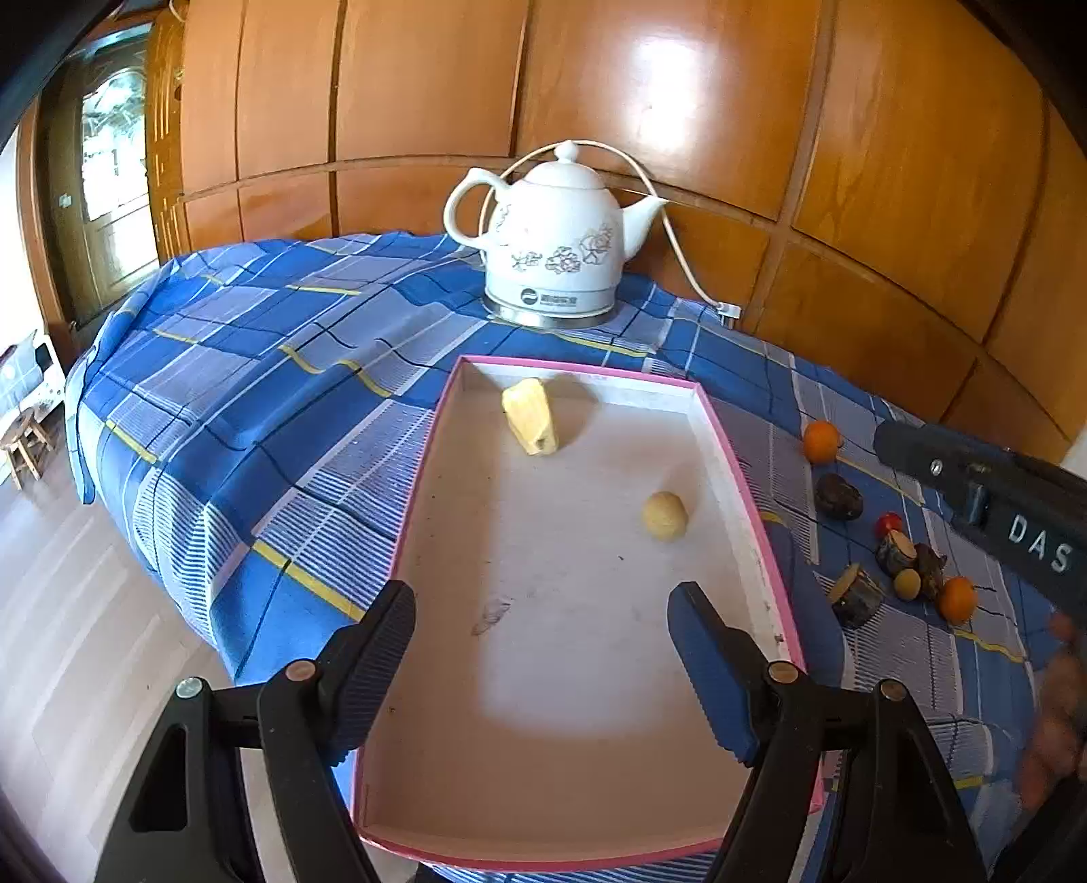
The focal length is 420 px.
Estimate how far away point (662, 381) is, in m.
0.307
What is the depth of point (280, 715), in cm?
5.6
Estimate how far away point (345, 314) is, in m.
0.373
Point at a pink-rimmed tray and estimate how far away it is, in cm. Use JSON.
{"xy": [752, 517], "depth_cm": 21.7}
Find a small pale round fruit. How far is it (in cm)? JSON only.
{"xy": [664, 517], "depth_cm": 21.8}
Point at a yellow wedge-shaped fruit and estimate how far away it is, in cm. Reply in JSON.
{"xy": [532, 416], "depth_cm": 25.5}
